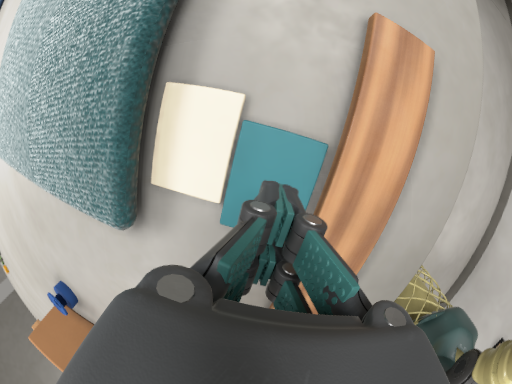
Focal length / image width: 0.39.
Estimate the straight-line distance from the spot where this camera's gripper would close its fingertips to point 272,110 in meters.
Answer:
0.12

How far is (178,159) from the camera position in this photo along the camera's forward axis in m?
0.20

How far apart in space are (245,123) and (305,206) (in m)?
0.11

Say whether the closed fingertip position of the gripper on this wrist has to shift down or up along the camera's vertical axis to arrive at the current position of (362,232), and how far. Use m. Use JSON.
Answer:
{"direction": "down", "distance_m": 0.024}

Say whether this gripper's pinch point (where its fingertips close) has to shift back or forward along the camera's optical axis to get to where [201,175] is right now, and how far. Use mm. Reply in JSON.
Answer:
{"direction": "forward", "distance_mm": 79}

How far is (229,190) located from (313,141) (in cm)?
10.1

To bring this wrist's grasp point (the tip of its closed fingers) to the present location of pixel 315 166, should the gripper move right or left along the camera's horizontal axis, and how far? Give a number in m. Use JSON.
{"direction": "right", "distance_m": 0.051}

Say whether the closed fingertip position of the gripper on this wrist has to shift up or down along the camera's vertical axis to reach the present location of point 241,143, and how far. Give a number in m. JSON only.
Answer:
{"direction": "up", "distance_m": 0.070}

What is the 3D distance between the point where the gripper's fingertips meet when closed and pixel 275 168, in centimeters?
8.6

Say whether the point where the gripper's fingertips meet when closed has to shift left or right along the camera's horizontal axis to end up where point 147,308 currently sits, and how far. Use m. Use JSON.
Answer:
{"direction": "left", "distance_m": 0.028}

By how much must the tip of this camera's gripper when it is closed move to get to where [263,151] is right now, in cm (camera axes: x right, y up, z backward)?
(-0.2, 6.2, -6.7)

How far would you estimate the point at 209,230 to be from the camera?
0.23 m

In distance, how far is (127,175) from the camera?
0.18 m

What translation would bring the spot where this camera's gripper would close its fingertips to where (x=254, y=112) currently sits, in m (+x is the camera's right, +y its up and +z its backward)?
(-0.011, 0.101, -0.059)

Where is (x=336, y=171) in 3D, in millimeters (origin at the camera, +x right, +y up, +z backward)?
(78, 20, -181)

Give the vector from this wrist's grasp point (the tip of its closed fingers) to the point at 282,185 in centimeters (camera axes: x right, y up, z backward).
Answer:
(0.8, 2.6, -0.2)

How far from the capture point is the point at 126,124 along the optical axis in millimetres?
159

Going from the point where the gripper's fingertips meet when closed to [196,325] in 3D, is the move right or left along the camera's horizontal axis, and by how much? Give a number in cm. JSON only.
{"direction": "left", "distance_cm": 1.9}

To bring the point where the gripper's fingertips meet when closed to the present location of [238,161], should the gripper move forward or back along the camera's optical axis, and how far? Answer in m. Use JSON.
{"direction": "forward", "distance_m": 0.072}

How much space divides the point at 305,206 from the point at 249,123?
105mm
